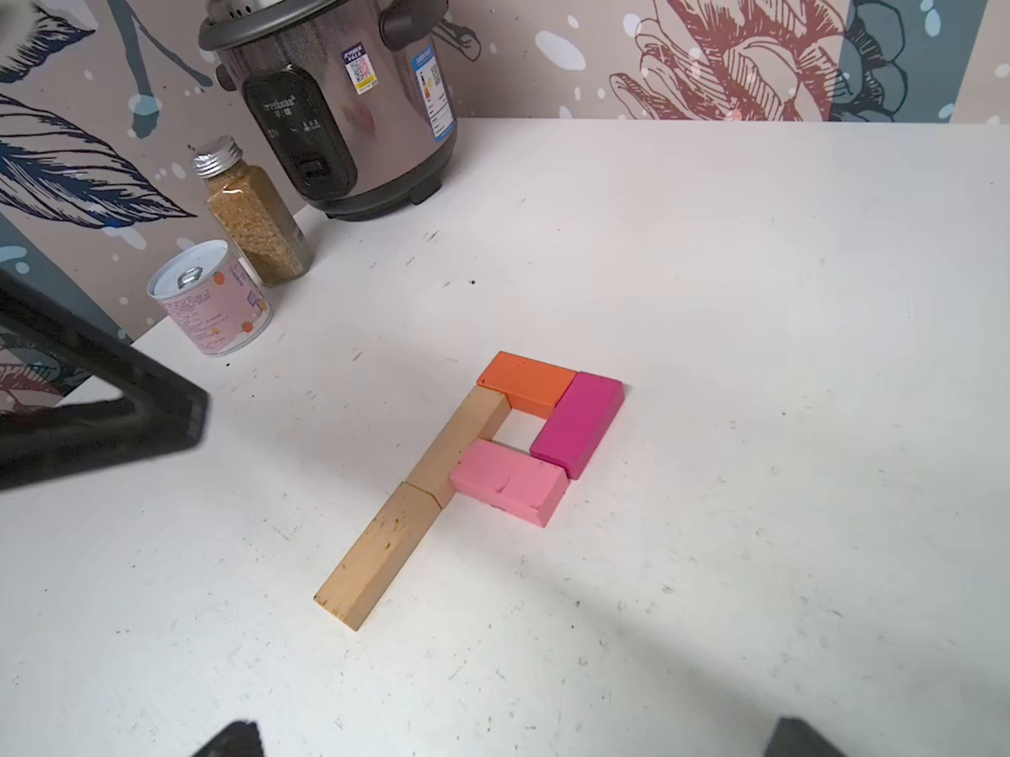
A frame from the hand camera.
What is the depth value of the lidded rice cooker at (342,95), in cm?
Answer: 44.2 cm
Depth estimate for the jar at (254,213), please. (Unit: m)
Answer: 0.461 m
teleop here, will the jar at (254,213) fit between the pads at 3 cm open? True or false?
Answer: False
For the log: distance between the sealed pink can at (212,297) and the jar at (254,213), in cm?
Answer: 8.8 cm
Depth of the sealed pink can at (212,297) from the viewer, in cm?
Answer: 42.9 cm
